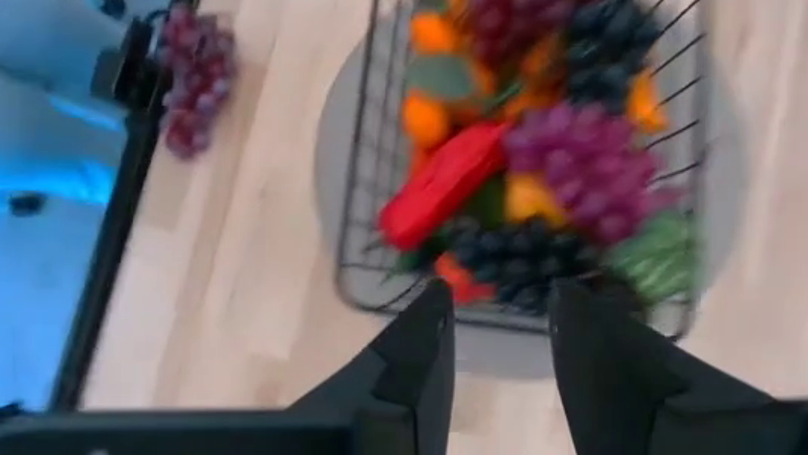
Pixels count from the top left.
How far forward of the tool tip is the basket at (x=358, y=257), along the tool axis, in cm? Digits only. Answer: 30.5
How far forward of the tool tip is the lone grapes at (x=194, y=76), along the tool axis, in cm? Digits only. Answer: 36.4
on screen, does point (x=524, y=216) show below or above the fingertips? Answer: above
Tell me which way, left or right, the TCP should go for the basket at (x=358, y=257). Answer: left
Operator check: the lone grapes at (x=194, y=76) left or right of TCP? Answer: left
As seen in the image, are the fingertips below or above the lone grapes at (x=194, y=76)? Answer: below
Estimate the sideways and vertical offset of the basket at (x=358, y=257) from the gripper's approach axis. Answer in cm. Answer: left 9.1, down 13.1
